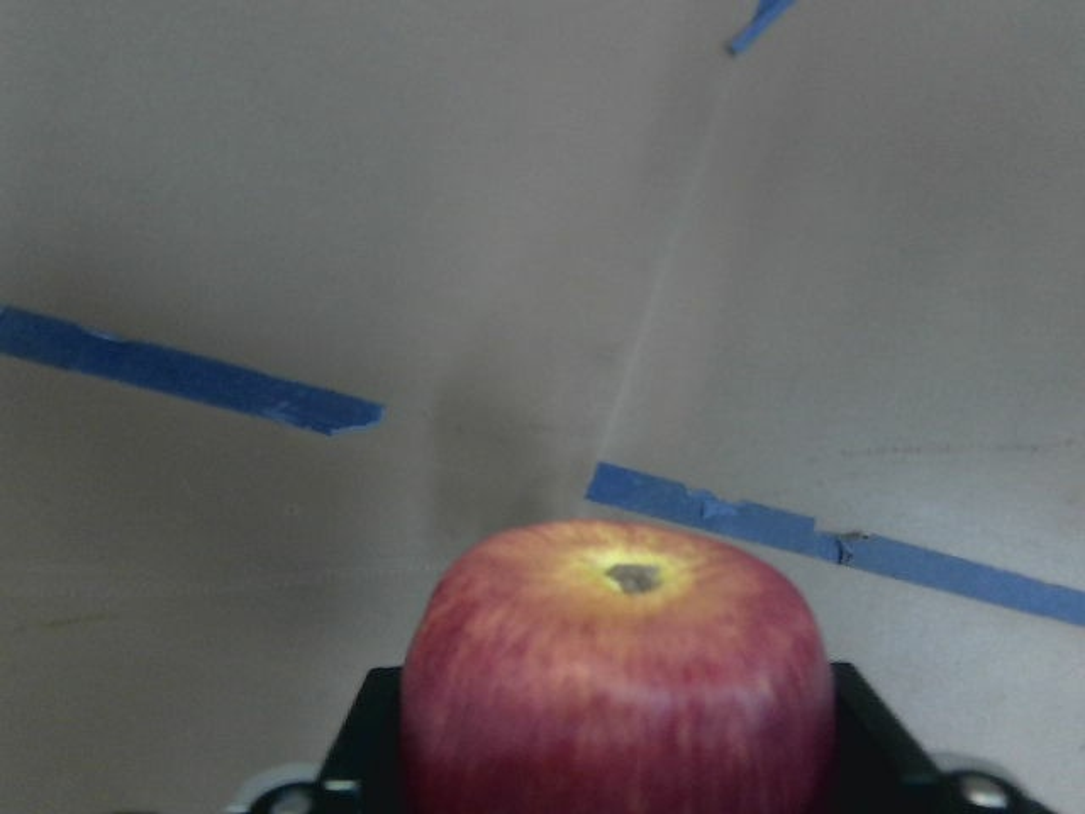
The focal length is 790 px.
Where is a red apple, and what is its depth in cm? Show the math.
Location: (600, 669)
Endpoints: (404, 667), (829, 667)
Size in pixels = 829 − 404 = 425 px
Physical size ≈ 8.1 cm
Distance from the camera = focal length × physical size ÷ size in pixels = 790 × 8.1 ÷ 425 = 15.1 cm
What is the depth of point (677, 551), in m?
0.18
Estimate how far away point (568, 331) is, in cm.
17.7
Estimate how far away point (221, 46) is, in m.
0.15
